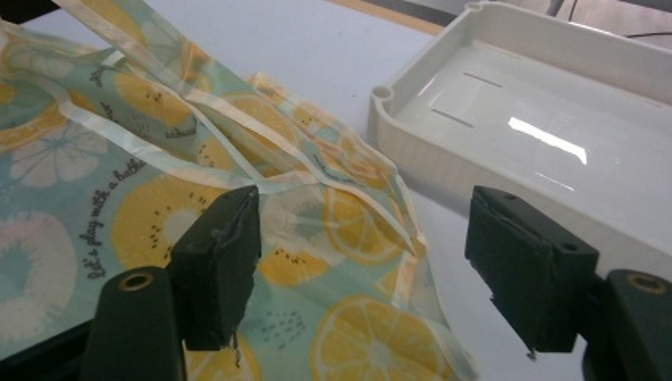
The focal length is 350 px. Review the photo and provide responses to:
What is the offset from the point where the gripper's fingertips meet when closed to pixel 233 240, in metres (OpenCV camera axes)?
(-0.031, 0.004, -0.038)

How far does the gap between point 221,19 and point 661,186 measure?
0.42 metres

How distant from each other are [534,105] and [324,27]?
0.22 m

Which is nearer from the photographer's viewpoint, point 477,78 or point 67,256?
point 67,256

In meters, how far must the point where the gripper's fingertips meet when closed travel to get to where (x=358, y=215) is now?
0.04

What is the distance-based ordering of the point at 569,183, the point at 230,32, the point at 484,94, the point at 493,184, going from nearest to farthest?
the point at 493,184 → the point at 569,183 → the point at 484,94 → the point at 230,32

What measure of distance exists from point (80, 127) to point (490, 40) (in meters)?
0.34

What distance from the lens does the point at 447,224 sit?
21.9 cm

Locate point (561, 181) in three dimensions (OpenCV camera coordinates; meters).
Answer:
(0.160, -0.006, 0.241)

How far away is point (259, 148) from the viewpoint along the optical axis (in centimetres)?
16.9

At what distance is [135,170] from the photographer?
14.2 centimetres

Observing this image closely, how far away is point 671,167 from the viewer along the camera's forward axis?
0.25 m

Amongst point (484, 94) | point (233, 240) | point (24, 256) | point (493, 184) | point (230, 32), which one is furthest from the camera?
point (230, 32)

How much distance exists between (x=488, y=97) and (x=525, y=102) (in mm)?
30

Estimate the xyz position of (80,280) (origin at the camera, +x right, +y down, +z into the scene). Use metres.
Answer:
(-0.093, 0.033, 0.124)

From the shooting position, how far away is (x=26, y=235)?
128 mm

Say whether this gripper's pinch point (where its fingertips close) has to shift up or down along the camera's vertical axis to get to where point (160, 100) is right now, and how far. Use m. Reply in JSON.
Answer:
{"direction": "up", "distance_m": 0.050}

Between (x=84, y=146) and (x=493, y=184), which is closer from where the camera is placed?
(x=84, y=146)

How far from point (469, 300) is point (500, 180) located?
7.1cm

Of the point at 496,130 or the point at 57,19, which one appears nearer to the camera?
the point at 496,130

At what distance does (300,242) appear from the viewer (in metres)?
0.15

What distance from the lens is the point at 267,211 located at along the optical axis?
0.15m

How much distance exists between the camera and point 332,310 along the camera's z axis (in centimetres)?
14.0

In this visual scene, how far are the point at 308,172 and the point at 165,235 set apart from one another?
6.5cm

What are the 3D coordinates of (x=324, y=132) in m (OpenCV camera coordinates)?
(-0.008, -0.039, 0.237)

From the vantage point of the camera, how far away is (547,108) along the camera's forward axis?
285 millimetres

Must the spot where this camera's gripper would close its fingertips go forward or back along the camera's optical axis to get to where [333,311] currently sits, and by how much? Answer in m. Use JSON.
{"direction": "forward", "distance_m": 0.028}
